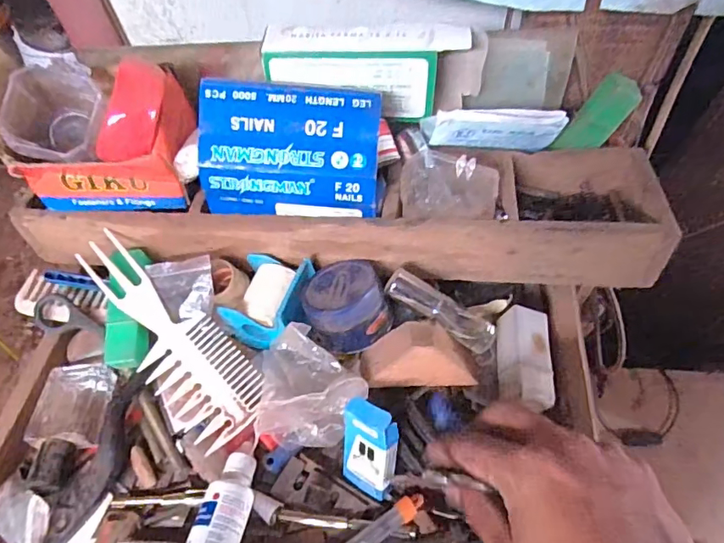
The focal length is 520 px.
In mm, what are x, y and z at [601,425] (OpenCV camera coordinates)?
(371, 238, 803)

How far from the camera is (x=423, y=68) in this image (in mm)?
369

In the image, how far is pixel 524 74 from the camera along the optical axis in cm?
41.5

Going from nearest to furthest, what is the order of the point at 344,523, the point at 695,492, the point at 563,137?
the point at 344,523 → the point at 563,137 → the point at 695,492

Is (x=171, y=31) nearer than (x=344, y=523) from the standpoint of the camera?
No

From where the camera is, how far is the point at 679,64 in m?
0.40

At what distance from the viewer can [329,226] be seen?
1.280 feet

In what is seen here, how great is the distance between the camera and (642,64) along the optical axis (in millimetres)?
393

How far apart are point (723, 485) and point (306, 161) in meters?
0.80

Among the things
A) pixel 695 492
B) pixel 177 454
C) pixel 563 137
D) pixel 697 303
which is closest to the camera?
pixel 177 454

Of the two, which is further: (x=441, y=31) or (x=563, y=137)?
(x=563, y=137)

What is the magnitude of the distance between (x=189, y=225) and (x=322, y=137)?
0.434 ft

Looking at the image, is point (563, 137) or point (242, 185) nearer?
point (242, 185)

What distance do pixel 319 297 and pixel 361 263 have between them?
0.04 metres

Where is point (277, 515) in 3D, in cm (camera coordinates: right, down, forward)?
(-5.7, 16.3, 34.7)

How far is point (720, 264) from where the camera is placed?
867 millimetres

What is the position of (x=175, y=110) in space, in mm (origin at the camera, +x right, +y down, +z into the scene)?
(-138, -119, 384)

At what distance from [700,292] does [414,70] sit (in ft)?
2.62

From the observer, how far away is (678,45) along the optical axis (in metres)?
0.40

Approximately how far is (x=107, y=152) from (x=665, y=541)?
0.40 meters

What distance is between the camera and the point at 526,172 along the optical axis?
1.485ft

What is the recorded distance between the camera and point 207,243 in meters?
0.42

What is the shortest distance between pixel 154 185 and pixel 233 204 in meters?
0.06
